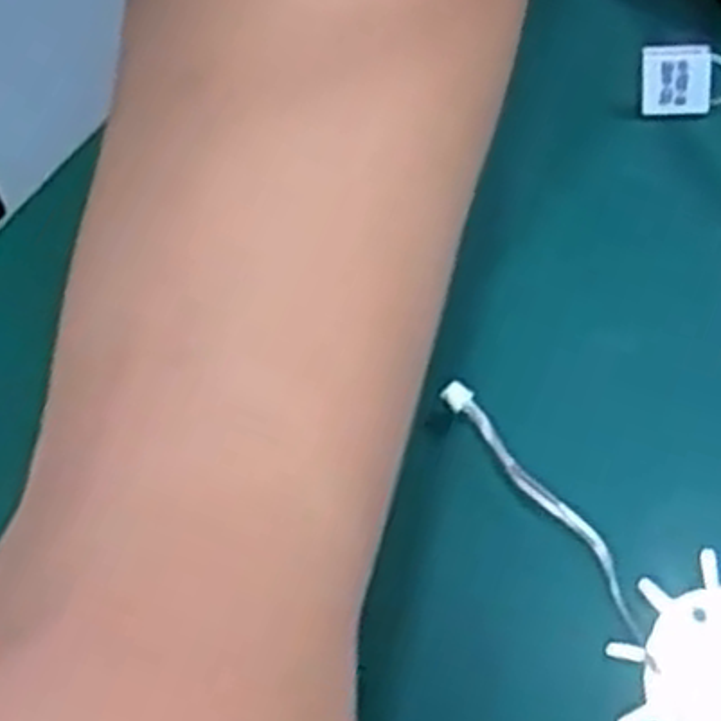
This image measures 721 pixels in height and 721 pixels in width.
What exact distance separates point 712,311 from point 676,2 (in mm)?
83

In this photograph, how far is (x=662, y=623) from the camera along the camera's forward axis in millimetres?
233

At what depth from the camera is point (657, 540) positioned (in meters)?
0.239

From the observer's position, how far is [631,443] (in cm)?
25.1

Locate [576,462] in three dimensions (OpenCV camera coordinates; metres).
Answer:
(0.043, 0.020, 0.251)

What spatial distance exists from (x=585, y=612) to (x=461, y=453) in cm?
3.8

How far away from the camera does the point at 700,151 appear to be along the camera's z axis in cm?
27.9

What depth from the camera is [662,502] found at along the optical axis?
0.243m

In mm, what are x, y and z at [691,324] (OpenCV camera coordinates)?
(69, -7, 260)

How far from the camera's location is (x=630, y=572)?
0.779ft

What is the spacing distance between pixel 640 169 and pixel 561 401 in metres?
0.060

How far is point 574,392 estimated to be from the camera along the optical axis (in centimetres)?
25.8

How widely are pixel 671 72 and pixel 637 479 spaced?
0.300 ft

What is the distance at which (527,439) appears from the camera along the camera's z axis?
255mm

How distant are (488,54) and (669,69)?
6.5 centimetres

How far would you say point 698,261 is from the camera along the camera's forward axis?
0.265 meters

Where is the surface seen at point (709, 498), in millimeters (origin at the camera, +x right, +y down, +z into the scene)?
(67, 27, 242)

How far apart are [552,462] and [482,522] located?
0.060ft
